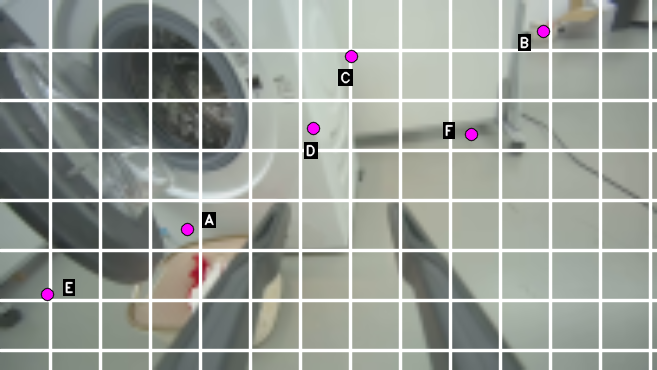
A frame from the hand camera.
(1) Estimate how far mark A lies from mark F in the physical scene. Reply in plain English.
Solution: The segment joining mark F and mark A has a length of 109.2cm.
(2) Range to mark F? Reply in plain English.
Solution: The distance between the lens and mark F is 102.6cm.
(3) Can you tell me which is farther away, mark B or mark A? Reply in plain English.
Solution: Comparing how far mark B and mark A are from the camera, the farther is mark B.
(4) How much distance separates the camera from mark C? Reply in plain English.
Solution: The camera sees mark C at a depth of 93.1cm.
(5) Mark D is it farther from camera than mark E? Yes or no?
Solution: no
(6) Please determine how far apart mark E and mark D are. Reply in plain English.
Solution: From mark E to mark D it is 110.1cm.
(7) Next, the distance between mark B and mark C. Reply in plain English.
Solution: As the crow flies, mark B to mark C is 227.9cm.
